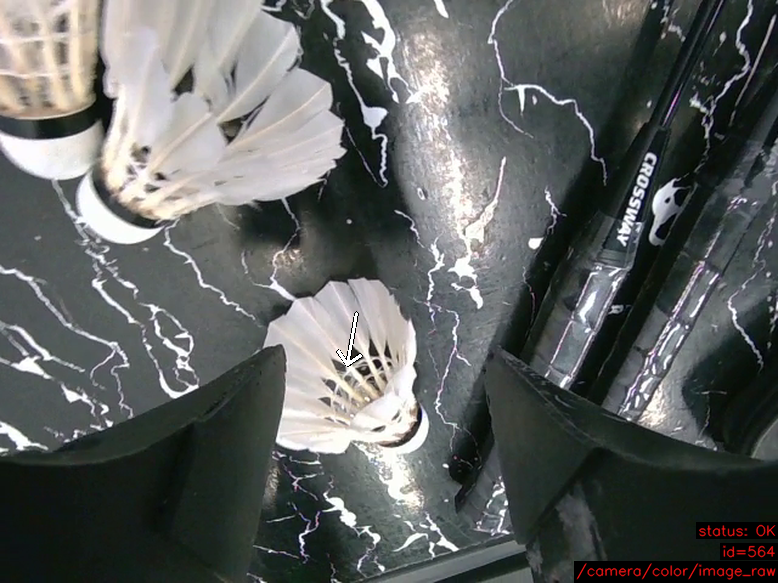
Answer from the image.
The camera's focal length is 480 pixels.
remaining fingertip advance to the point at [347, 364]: 0.7 in
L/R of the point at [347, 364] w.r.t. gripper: Left
